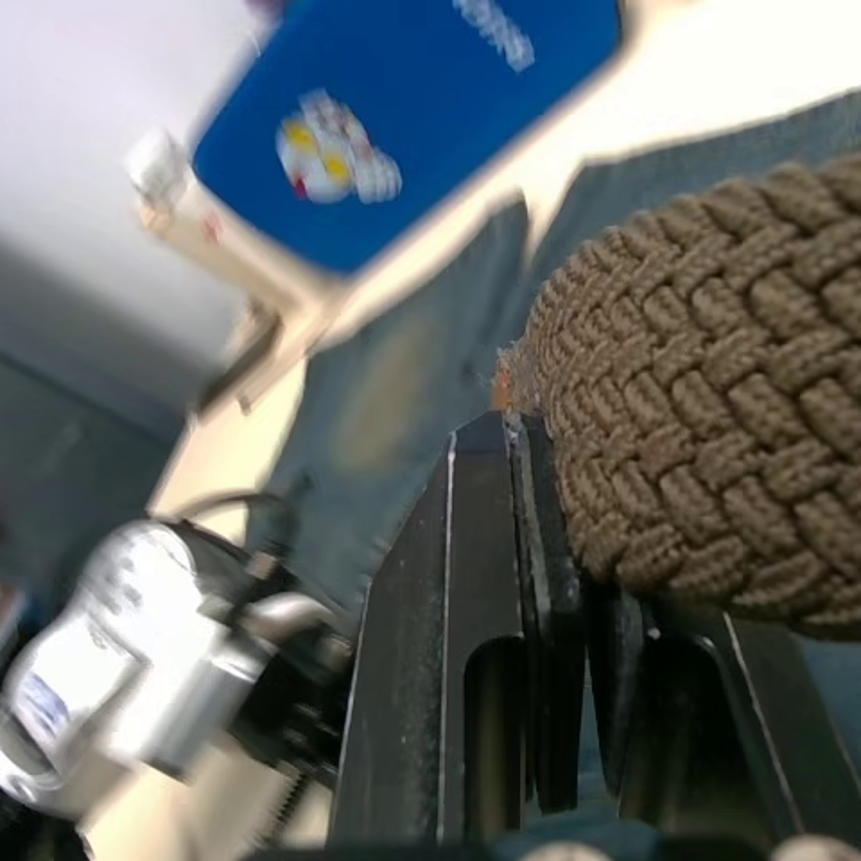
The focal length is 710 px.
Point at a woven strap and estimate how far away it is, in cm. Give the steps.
Pixel: (806, 381)
Opposite edges: (796, 167), (796, 628)
Apparent size = 628 - 167 = 461 px
Physical size: about 3.8 cm
Distance = focal length * physical size / apparent size = 710 * 3.8 / 461 = 5.9 cm
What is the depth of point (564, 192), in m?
0.46
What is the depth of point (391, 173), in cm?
57.8
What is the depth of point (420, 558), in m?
0.07
